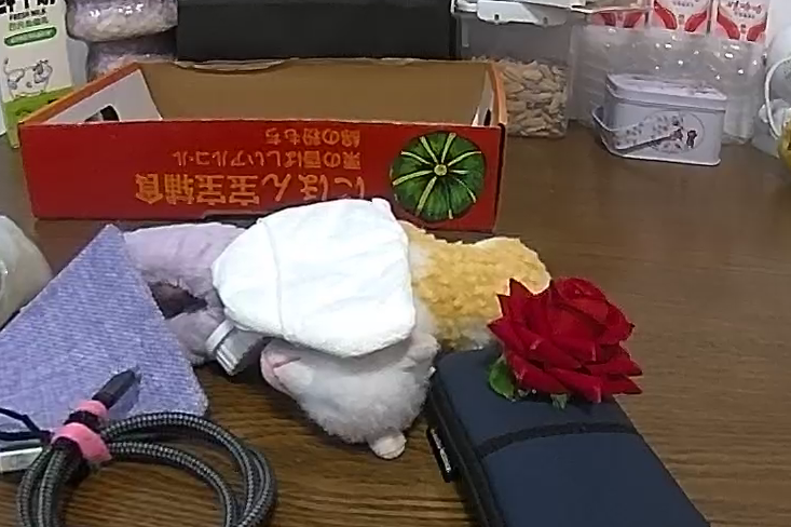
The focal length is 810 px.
Prompt: Tell me the width of the red rose at column 562, row 337 in the real world. Answer in mm. Answer in a sentence.
Response: A gripper closing on the red rose at column 562, row 337 needs an opening of about 46 millimetres.

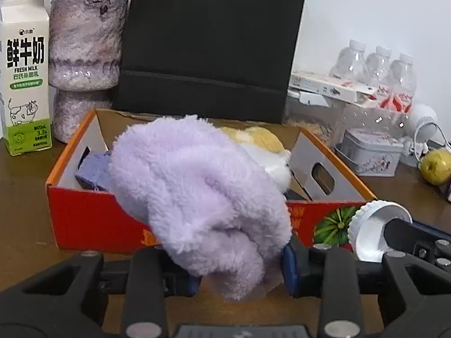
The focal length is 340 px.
Prompt: Tell me the width of the fluffy lilac cloth in the real world. Answer in mm. Answer in a sentence.
Response: A gripper closing on the fluffy lilac cloth needs an opening of about 38 millimetres.

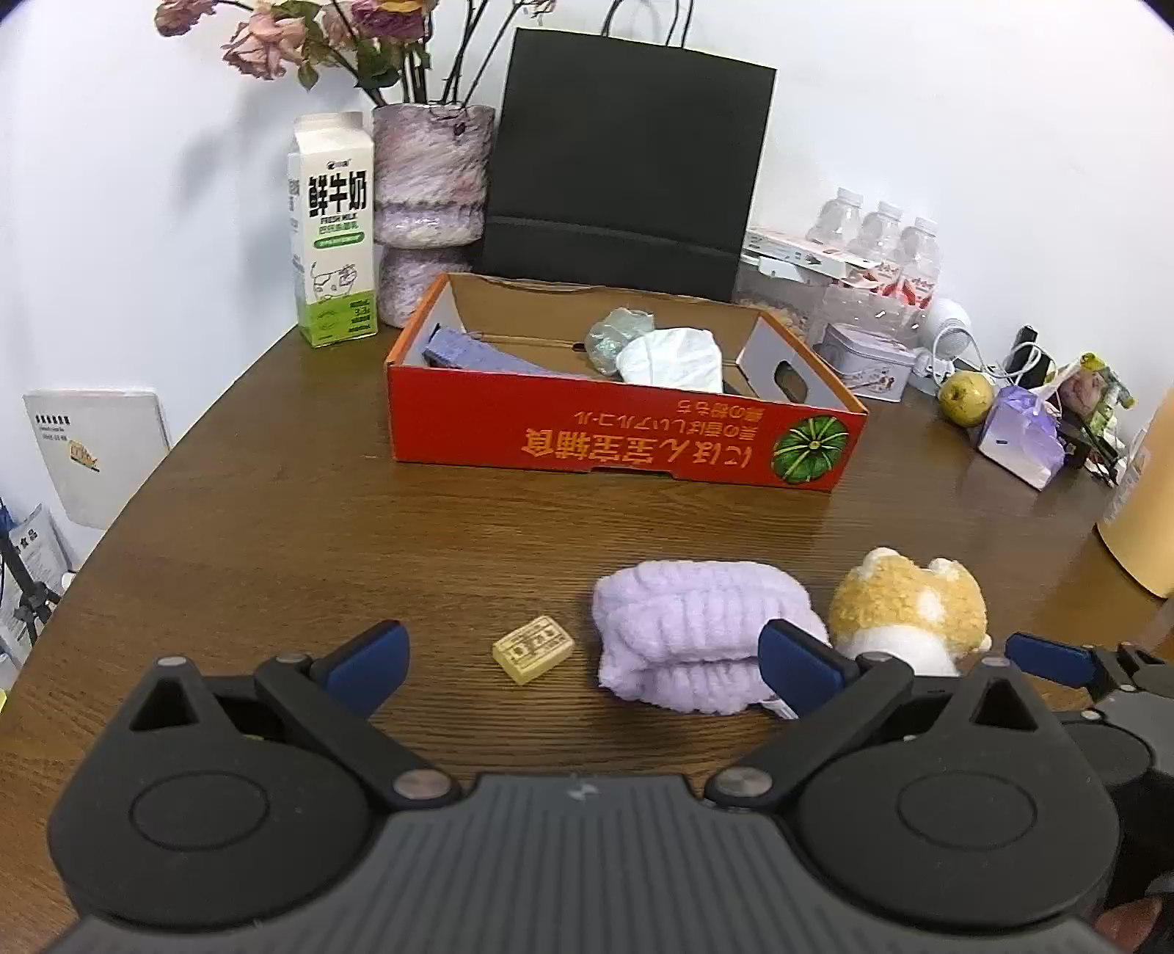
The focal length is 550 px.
Prompt: Tell me the width of the small yellow block at column 536, row 647 in the real world. Answer in mm. Answer in a sentence.
Response: A gripper closing on the small yellow block at column 536, row 647 needs an opening of about 23 millimetres.

